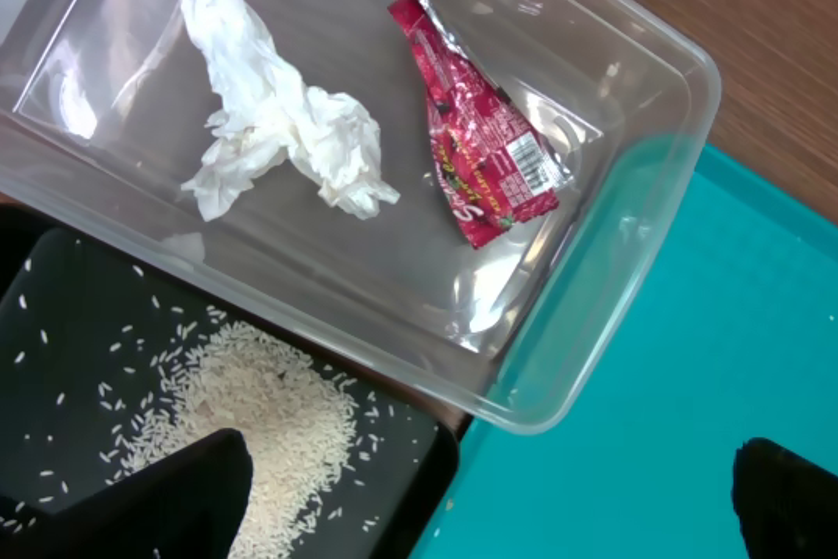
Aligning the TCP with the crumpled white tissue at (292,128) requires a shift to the left.
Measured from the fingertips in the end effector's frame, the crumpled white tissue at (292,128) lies 9.8 cm to the left, 3.0 cm up and 18.2 cm forward.
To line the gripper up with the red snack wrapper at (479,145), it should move 0.8 cm to the left and 1.5 cm up.
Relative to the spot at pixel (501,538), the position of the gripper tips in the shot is higher.
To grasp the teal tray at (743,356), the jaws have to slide right.
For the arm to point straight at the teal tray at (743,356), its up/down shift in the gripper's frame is 12.8 cm down.
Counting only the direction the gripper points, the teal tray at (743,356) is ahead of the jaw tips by 21.8 cm.
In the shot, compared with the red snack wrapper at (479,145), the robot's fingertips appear lower.
